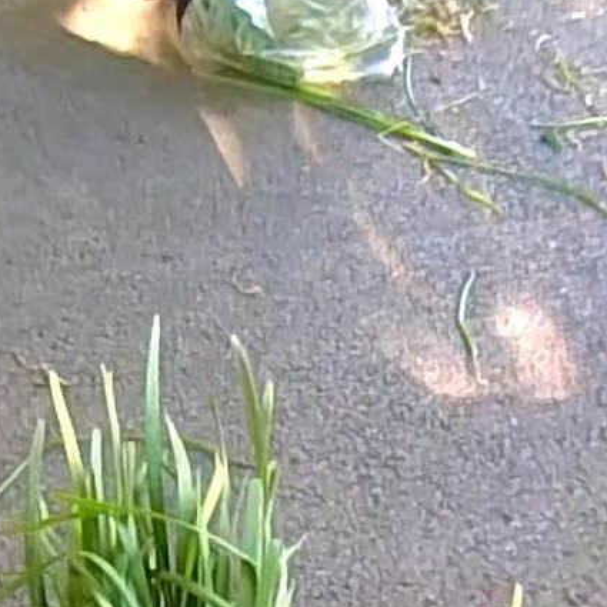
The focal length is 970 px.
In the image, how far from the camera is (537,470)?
3.259 ft

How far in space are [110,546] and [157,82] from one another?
109.8 cm

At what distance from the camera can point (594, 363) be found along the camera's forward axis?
1.103 metres

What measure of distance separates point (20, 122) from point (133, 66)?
0.197 m

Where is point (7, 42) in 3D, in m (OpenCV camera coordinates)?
(-0.424, -0.372, 1.431)

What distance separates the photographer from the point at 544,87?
1.465m

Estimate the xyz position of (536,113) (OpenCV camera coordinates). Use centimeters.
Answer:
(33.1, -26.8, 142.0)

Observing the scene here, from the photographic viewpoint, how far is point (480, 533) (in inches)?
36.81

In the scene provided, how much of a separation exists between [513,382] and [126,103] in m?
0.663

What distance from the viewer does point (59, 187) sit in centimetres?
123.1

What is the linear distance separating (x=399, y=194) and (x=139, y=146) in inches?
13.66

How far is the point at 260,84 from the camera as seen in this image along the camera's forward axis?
140.5 cm

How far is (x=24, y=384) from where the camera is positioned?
39.69 inches

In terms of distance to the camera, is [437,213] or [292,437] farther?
[437,213]

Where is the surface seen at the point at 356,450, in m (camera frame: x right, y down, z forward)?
(0.054, 0.151, 0.990)

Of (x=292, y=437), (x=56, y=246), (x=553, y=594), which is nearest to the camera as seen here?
(x=553, y=594)

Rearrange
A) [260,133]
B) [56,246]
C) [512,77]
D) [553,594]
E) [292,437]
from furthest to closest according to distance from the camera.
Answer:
[512,77] → [260,133] → [56,246] → [292,437] → [553,594]

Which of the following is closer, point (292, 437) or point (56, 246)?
point (292, 437)

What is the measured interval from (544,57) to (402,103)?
10.24 inches

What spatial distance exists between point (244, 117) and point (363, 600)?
28.65 inches

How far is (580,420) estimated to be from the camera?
1.043 meters

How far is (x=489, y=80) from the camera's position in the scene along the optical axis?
1.461 metres

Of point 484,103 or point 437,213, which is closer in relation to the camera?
point 437,213
